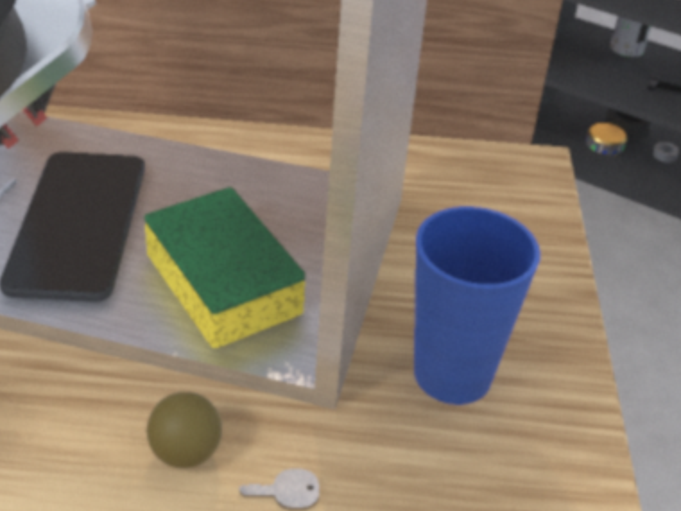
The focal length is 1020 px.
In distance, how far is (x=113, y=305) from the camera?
2.165 feet

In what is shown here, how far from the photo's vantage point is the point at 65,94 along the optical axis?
3.539 ft

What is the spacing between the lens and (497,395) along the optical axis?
2.115 ft

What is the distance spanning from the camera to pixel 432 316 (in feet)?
1.93

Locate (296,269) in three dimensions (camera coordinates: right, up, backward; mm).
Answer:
(-28, -9, -643)

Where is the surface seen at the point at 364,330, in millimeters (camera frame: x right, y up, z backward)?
(16, -49, -678)

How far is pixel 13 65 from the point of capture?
1.220ft

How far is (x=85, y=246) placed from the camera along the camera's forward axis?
2.258ft

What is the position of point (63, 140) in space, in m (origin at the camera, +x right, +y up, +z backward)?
(-0.219, 0.090, -0.791)

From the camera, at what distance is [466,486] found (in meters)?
0.59

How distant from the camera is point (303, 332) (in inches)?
25.74

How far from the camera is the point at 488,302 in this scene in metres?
0.56
